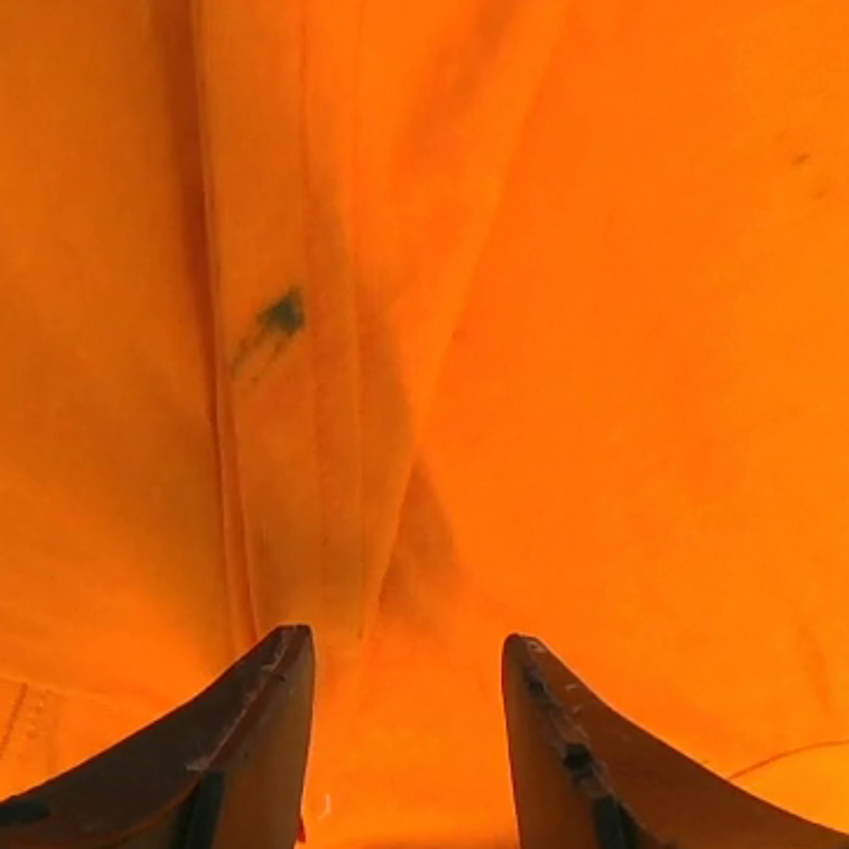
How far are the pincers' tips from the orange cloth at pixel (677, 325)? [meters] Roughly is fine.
about 0.07 m
